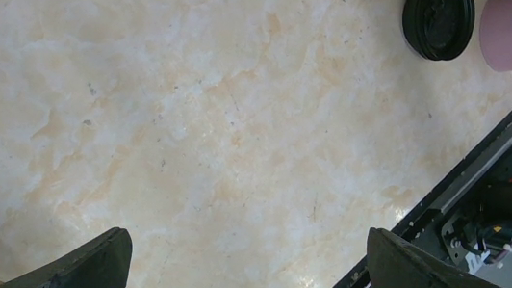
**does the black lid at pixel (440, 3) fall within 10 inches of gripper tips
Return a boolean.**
false

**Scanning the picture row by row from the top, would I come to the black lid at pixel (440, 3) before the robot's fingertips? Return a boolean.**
true

